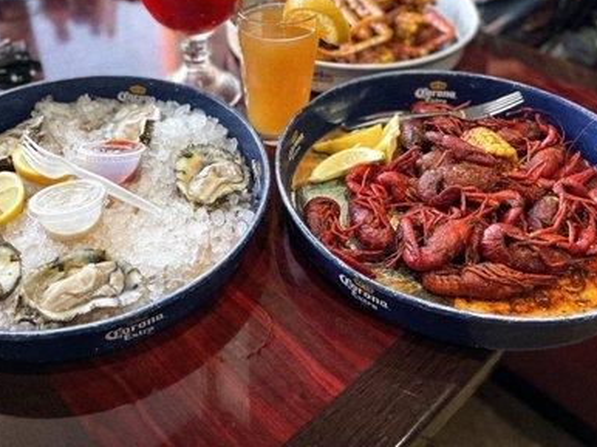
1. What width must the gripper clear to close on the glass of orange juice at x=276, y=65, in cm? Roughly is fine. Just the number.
7
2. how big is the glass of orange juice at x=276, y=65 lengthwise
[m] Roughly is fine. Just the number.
0.13
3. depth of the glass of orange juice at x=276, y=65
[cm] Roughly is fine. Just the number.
84
